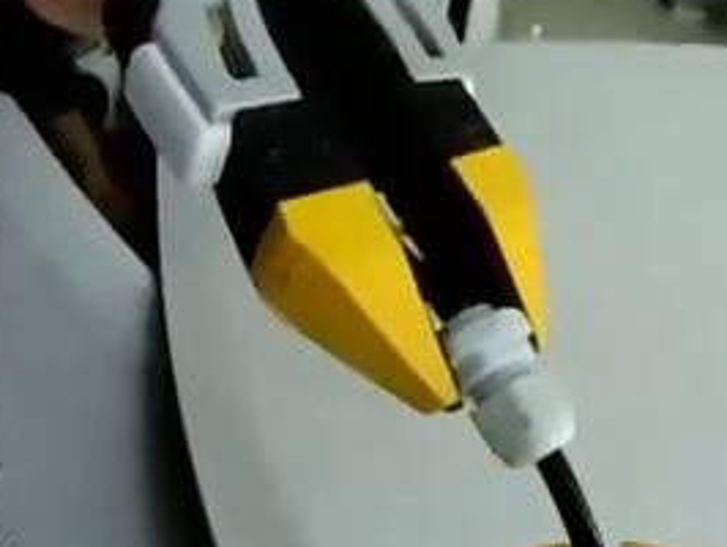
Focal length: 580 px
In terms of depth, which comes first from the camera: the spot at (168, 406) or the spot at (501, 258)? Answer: spot at (501, 258)
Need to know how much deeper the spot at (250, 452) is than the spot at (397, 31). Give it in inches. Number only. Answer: 6.0
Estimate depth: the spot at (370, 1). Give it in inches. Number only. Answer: 5.5
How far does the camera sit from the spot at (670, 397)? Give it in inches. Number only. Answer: 12.0
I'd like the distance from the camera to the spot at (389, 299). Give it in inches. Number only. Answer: 4.2
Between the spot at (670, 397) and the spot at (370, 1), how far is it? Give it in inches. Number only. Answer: 11.3
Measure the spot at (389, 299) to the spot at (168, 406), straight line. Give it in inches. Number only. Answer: 10.4
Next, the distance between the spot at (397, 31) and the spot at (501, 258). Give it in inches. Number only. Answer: 2.6
